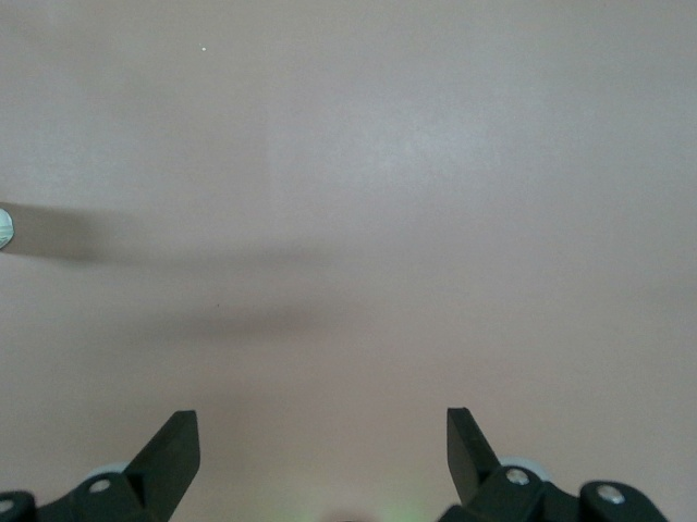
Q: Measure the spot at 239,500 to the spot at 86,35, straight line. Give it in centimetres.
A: 74.4
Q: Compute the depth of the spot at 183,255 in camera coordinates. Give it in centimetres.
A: 62.7
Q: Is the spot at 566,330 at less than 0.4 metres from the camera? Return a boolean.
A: False
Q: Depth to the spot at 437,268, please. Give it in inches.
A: 25.1
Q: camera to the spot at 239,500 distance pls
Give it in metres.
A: 0.700
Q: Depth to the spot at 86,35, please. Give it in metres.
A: 0.572
